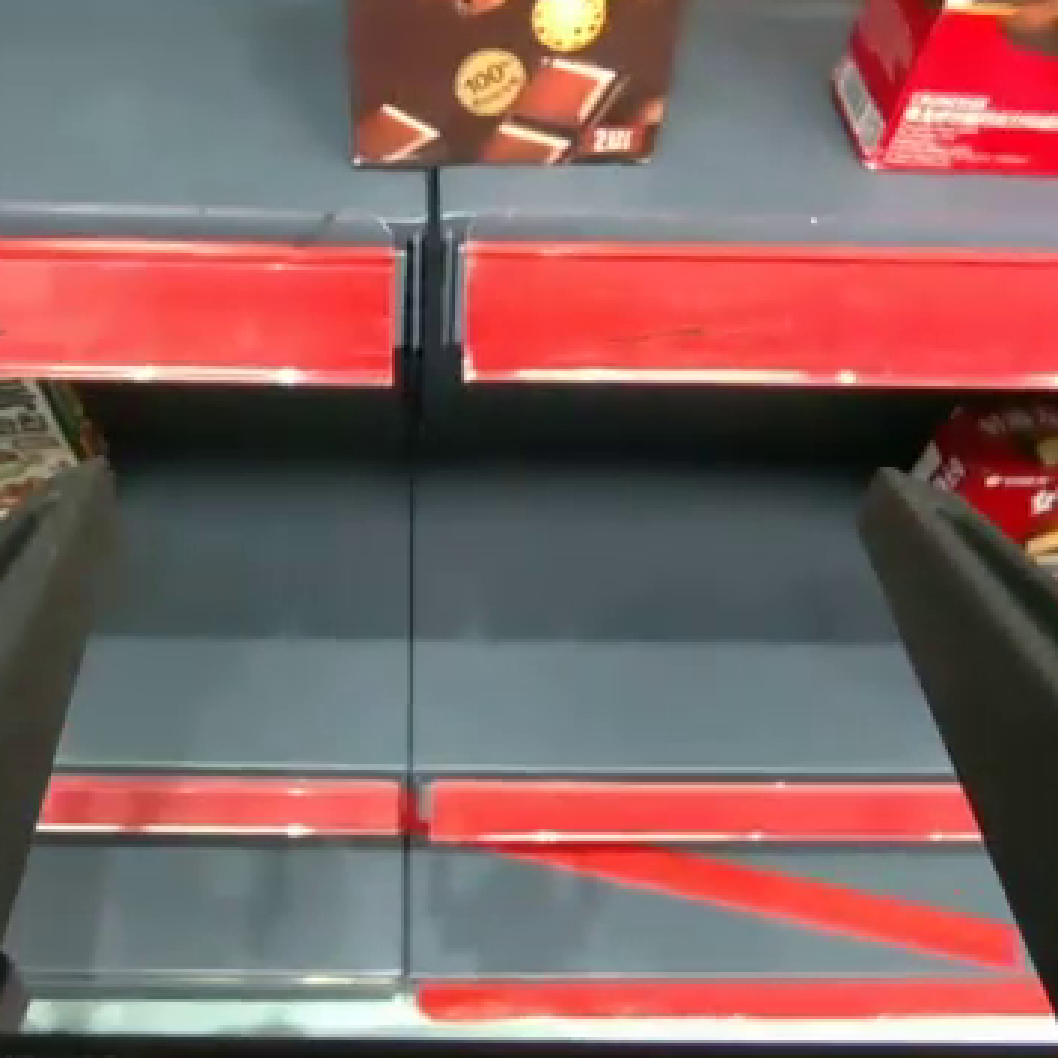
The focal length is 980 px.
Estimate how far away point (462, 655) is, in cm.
67.3
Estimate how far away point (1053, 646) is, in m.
0.094
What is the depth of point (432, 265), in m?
0.284
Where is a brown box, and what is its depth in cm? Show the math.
Pixel: (506, 78)
Edges: (352, 78), (670, 78)
Size in pixels = 670 - 352 = 318 px
Real size ~ 9.1 cm
Depth = focal length * real size / size in pixels = 980 * 9.1 / 318 = 28.0 cm
